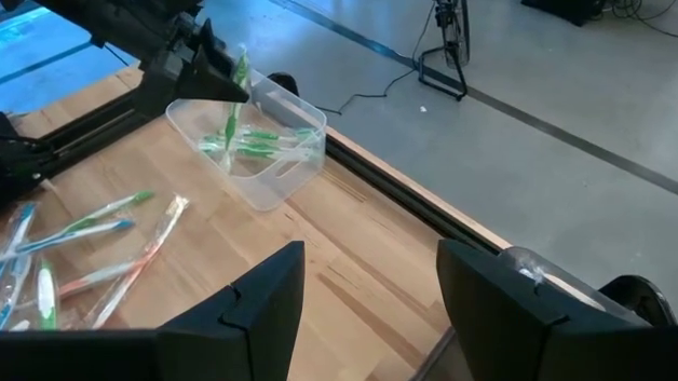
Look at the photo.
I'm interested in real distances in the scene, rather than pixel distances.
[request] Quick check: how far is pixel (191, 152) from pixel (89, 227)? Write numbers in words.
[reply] One hundred sixty-six millimetres.
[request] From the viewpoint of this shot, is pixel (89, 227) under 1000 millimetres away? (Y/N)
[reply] Y.
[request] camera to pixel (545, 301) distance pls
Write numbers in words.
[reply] Sixty-five millimetres.
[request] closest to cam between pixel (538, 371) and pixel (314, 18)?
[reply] Pixel (538, 371).
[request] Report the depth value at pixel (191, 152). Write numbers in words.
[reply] Five hundred thirty-two millimetres.
